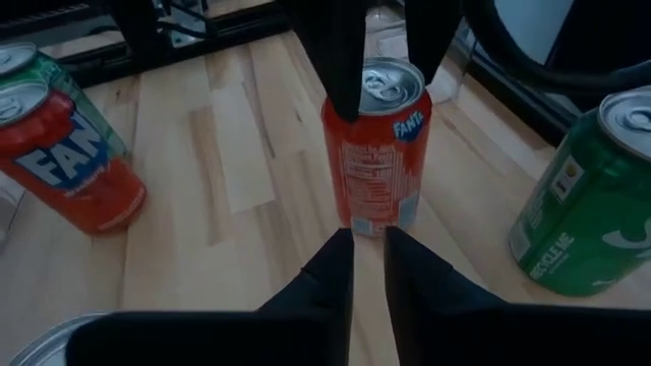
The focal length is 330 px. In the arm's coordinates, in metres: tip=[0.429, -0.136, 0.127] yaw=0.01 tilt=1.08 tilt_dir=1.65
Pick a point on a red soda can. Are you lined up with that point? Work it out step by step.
Red soda can: at (376, 173)
Where the gripper would land if lowered straight down: (371, 350)
Error right in the image ≈ 0.012 m
Error up in the image ≈ 0.072 m
Image right, in the arm's axes = (cos(yaw), sin(yaw)) = (cos(0.01), sin(0.01)) = (1.000, 0.010)
Image up, in the arm's axes = (-sin(yaw), cos(yaw)) = (-0.010, 1.000)
Move = error right × image right + error up × image up = 0.012 × (1.000, 0.010) + 0.072 × (-0.010, 1.000) = (0.011, 0.072) m
New position = tip + move = (0.429, -0.136) + (0.011, 0.072) = (0.440, -0.064) m
Length of the move = √(0.011² + 0.072²) = 0.073 m
Lined up (within 0.02 m)? 0.073 ≥ 0.02, so no
